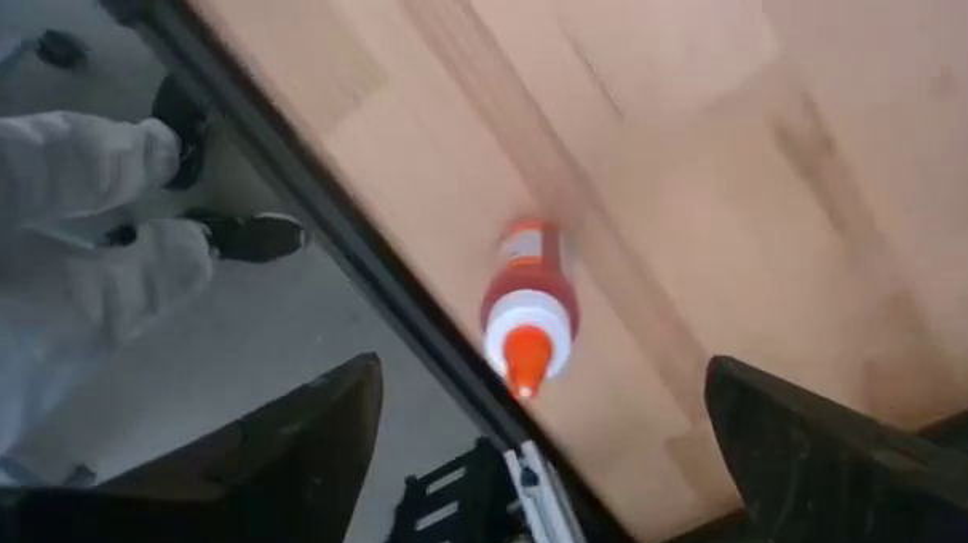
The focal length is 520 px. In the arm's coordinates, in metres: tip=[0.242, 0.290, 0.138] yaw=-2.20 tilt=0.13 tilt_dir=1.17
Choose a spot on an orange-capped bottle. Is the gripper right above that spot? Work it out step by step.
Orange-capped bottle: pixel (526, 312)
Where the gripper would land: (568, 213)
Gap right in the picture ≈ -0.011 m
Gap up in the picture ≈ -0.008 m
Picture right, in the arm's axes = (cos(yaw), sin(yaw)) = (cos(-2.20), sin(-2.20)) = (-0.589, -0.808)
Picture up, in the arm's axes = (-sin(yaw), cos(yaw)) = (0.808, -0.589)
Move = gap right · picture right + gap up · picture up = -0.011 · (-0.589, -0.808) + (-0.008) · (0.808, -0.589) = (0.000, 0.014) m
Goal = tip + move = (0.242, 0.290) + (0.000, 0.014) = (0.242, 0.304) m
Distance to move = √(0.000² + 0.014²) = 0.014 m
Lined up (within 0.02 m)? 0.014 < 0.02, so yes
